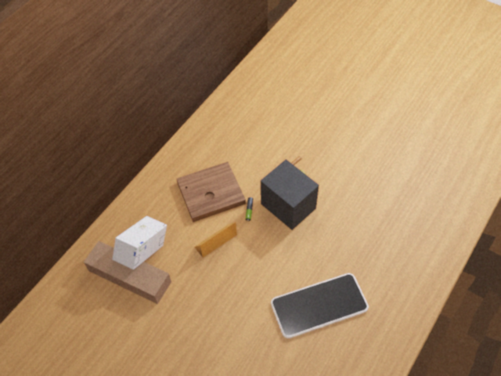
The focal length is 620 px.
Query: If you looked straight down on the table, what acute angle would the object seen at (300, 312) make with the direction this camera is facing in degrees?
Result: about 73 deg
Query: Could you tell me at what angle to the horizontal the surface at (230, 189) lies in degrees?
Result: about 0 deg
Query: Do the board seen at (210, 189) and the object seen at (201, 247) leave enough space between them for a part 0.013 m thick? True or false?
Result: true
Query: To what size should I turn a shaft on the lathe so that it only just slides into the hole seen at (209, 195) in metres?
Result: about 0.018 m
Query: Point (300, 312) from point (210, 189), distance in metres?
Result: about 0.275 m
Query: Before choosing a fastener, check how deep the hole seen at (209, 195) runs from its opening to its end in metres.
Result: about 0.007 m
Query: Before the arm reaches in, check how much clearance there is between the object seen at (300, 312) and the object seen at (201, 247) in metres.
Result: about 0.132 m
